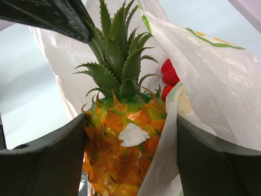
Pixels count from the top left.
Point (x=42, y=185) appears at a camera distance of 71 mm.
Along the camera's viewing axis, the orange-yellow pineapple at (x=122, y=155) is 127 mm out.
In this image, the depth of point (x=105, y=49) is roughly 144 mm.
